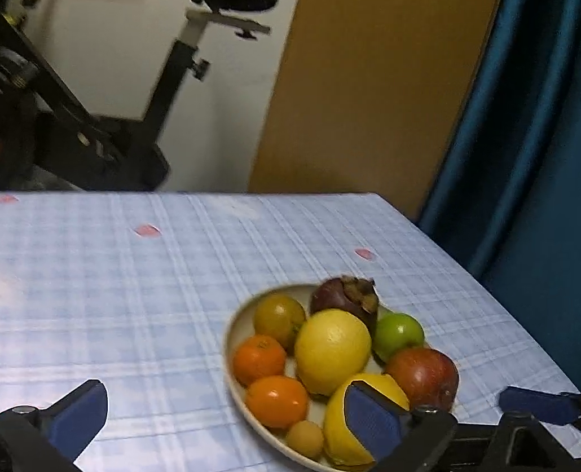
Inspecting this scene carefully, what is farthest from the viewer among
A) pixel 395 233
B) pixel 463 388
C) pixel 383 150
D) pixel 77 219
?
pixel 383 150

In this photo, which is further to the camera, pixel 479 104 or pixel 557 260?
pixel 479 104

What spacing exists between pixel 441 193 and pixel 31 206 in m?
0.660

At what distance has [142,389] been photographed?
0.905 ft

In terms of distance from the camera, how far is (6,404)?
22.2 centimetres

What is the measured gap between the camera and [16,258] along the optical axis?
0.345 metres

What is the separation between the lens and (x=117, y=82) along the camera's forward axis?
1.213 m

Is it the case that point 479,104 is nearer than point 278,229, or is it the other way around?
point 278,229

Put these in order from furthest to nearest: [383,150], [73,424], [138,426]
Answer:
1. [383,150]
2. [138,426]
3. [73,424]

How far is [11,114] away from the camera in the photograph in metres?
0.951

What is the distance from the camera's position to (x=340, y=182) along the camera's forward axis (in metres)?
0.761

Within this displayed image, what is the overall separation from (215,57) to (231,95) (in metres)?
0.129

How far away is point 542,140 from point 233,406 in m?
0.593

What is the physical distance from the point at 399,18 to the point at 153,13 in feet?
2.709

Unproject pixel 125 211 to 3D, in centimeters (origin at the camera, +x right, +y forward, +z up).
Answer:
(-19.1, 47.2, 3.2)

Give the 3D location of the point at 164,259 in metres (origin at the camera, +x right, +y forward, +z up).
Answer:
(-0.125, 0.415, -0.022)

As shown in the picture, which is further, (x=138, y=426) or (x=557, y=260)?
(x=557, y=260)

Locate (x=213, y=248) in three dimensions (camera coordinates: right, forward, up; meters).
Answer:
(-0.083, 0.454, -0.013)

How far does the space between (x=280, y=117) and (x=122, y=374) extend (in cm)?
52.8

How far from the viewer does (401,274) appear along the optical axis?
53.4 centimetres

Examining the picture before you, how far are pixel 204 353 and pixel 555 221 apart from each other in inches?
20.45

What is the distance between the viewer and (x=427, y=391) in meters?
0.295

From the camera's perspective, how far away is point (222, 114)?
4.235 ft
